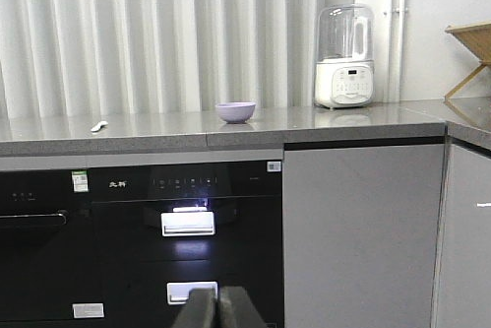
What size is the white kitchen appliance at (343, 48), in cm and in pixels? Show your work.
Actual size: about 36.0 cm
Edge pixels: (343, 5), (343, 106)
Size in the image = 106 - 5 = 101 px
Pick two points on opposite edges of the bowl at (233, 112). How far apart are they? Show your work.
Actual size: about 11.3 cm
Edge pixels: (216, 112), (252, 112)
Size in the image = 252 - 216 = 36 px
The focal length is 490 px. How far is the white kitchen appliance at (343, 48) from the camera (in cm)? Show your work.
Depth = focal length * actual size / size in the image = 490 * 36.0 / 101 = 174.7 cm
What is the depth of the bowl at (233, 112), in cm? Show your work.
Depth = focal length * actual size / size in the image = 490 * 11.3 / 36 = 153.8 cm
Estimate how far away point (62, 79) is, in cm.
202.1
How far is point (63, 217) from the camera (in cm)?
149.0
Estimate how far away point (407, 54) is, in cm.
190.5
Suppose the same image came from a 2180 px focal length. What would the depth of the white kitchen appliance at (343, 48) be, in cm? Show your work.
Depth = focal length * actual size / size in the image = 2180 * 36.0 / 101 = 777.0 cm
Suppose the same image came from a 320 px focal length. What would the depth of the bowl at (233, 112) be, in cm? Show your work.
Depth = focal length * actual size / size in the image = 320 * 11.3 / 36 = 100.4 cm
